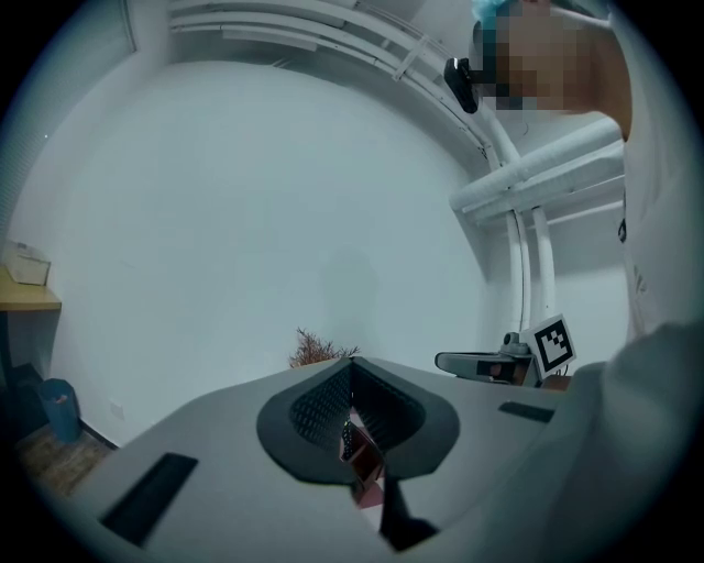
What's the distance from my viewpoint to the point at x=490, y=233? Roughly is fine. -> It's 121 cm away.
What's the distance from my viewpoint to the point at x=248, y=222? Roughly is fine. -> It's 54 cm away.
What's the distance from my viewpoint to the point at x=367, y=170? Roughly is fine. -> It's 77 cm away.
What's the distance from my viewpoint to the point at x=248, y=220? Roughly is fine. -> It's 54 cm away.
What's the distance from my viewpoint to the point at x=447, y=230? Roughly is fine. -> It's 97 cm away.
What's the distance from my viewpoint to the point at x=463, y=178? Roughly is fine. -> It's 120 cm away.
